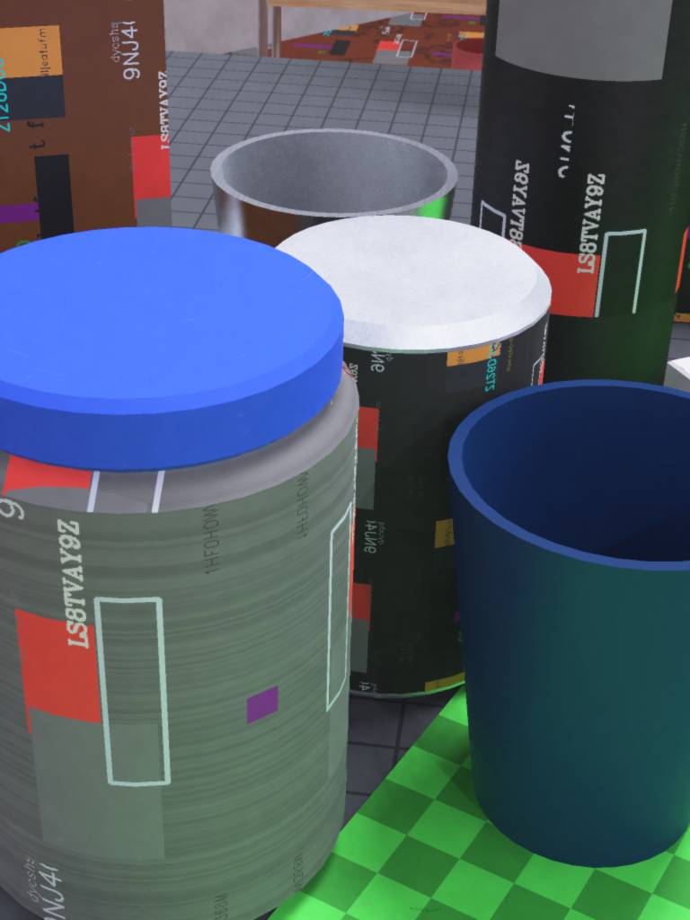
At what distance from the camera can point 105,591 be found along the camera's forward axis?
10.76 inches

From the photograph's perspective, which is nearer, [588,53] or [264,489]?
[264,489]

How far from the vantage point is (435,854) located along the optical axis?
353mm

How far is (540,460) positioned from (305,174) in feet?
0.528

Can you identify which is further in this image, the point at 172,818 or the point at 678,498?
the point at 678,498

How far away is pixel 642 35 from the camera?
1.519ft

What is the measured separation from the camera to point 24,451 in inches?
10.47

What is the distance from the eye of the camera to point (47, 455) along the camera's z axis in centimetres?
26.4

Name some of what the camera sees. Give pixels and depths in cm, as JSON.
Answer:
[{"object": "jar", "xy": [172, 574], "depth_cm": 27.3}]

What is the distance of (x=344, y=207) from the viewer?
48.5cm

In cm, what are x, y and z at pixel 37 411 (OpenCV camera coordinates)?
(-5.3, -0.8, 26.0)

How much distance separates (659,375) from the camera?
54.3 cm

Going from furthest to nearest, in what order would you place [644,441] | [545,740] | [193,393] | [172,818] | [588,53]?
1. [588,53]
2. [644,441]
3. [545,740]
4. [172,818]
5. [193,393]

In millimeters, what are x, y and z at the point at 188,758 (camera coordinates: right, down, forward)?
(-31, 59, 296)

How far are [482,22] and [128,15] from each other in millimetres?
3297

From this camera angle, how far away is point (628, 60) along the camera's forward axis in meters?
0.467

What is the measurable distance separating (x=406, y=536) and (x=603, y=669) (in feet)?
0.241

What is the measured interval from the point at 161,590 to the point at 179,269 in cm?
6.9
